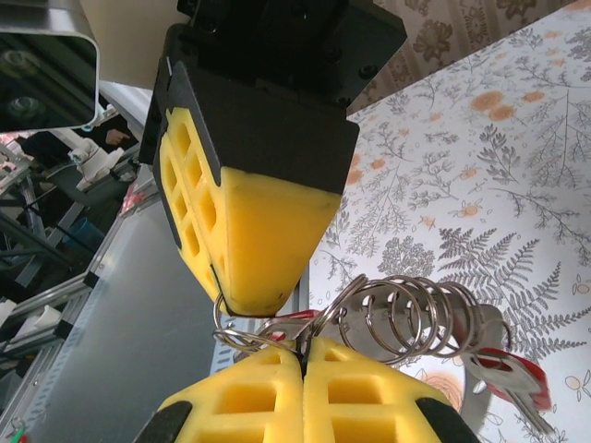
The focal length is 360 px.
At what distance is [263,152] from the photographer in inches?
3.73

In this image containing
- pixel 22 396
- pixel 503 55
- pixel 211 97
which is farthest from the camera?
pixel 22 396

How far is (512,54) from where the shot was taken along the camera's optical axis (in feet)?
1.690

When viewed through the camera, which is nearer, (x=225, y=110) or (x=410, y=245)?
(x=225, y=110)

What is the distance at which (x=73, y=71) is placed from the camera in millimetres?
113

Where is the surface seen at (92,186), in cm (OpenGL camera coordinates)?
(-75.8, 12.7, -132.1)

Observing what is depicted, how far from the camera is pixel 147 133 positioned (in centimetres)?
14.3

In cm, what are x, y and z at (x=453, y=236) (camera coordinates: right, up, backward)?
(15.7, -1.6, -36.3)

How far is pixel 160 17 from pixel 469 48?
67.7 centimetres

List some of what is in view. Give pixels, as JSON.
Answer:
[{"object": "red-headed key", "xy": [507, 372]}]

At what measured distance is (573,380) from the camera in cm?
23.9

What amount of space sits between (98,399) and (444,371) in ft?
1.521

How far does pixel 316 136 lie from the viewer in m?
0.107

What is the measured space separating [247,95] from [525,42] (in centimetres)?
58.2

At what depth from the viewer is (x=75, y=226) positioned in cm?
327.4

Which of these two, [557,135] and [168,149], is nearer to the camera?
[168,149]

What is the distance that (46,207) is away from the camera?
3.201 metres

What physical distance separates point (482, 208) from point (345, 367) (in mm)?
347
